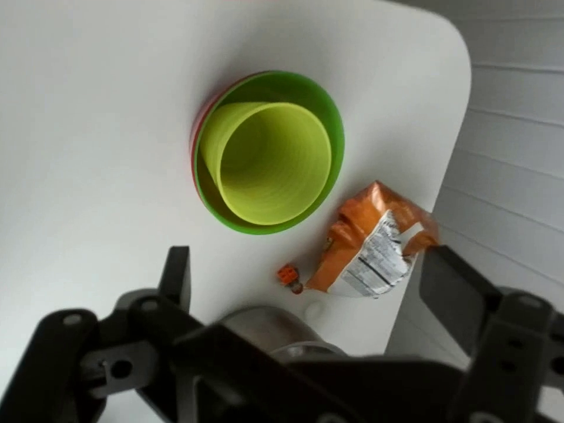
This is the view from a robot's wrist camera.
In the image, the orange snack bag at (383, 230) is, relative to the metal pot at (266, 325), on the right.
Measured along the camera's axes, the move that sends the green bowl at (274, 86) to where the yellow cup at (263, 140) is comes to 0.4 centimetres to the left, 3.3 centimetres down and 4.1 centimetres forward.
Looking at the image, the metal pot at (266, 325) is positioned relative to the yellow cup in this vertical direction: down.
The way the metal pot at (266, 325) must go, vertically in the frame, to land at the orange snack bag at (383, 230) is up.
